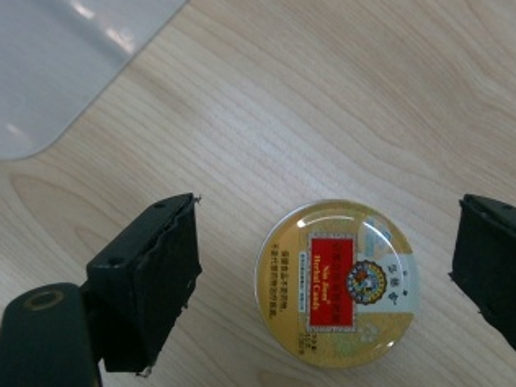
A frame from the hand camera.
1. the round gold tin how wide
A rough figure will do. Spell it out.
three inches
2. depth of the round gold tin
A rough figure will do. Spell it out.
six inches
